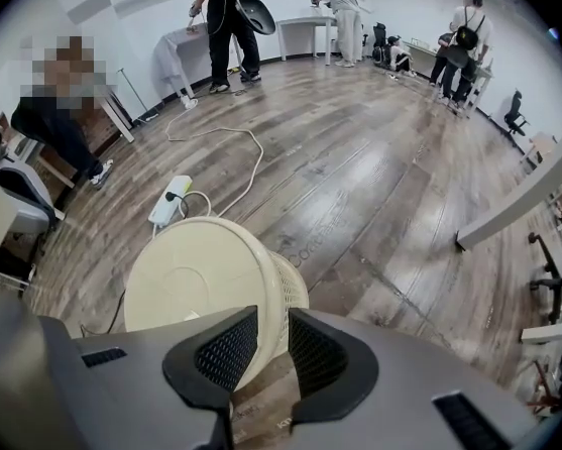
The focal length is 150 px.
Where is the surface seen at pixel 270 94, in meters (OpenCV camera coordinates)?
(-0.064, -1.007, 0.976)

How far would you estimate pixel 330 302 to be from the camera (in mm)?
330

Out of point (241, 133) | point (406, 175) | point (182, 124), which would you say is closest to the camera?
point (406, 175)

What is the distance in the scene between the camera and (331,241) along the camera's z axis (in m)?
0.402

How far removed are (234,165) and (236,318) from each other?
0.604 meters

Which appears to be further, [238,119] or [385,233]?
[238,119]

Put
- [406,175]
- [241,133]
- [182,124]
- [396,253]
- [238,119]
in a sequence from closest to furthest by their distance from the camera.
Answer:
[396,253] → [406,175] → [241,133] → [238,119] → [182,124]

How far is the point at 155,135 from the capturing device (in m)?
0.896

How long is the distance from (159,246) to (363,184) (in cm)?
57.1

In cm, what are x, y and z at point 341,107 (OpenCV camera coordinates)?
(38.4, -73.6, 79.9)

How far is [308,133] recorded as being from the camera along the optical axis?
0.653 m

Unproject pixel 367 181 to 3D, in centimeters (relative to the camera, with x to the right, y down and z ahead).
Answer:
(30.6, -15.6, 49.5)

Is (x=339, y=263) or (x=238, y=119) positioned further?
(x=238, y=119)

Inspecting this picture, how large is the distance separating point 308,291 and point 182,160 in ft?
2.635

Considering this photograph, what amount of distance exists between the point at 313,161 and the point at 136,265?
1.931 ft

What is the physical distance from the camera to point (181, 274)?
12.6cm

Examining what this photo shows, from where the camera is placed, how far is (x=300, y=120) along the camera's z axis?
0.724 metres

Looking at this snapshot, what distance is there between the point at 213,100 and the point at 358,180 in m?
1.394

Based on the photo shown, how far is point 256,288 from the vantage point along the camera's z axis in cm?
12.2

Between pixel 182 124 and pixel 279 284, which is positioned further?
pixel 182 124

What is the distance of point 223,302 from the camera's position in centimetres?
11.7

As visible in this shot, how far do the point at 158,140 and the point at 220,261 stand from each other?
4.122 ft

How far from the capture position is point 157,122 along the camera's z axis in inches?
41.34
